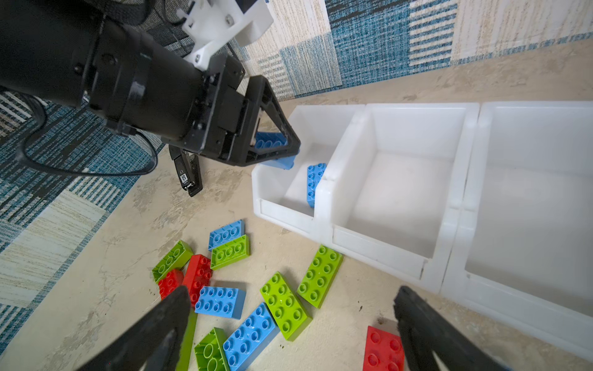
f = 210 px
The width across the green lego at pixel (293, 318) works out to 0.03 m.
From the camera's viewpoint, the farther of the red lego at pixel (384, 351) and the green lego at pixel (293, 318) is the green lego.
Straight-line distance, the green lego at pixel (293, 318) to the blue studded plastic brick at pixel (244, 345): 0.06 m.
